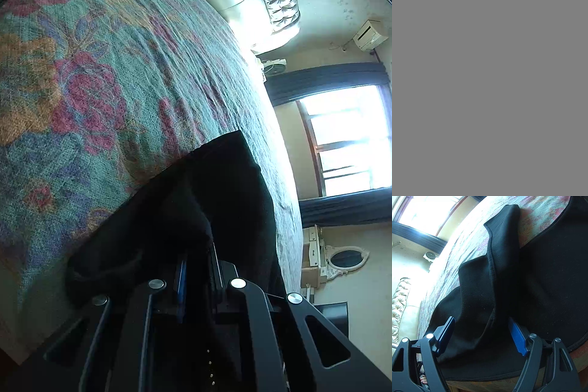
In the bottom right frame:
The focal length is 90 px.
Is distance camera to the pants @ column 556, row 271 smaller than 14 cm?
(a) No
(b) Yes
b
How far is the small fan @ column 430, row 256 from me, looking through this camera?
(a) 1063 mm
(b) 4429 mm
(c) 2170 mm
c
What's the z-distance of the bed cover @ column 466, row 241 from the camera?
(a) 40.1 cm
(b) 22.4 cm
a
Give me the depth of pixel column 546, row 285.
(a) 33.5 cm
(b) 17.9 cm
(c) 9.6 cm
c
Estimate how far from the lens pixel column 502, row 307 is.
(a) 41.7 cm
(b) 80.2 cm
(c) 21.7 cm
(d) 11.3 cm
d
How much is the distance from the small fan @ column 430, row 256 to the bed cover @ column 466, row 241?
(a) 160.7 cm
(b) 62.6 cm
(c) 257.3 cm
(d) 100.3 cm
c
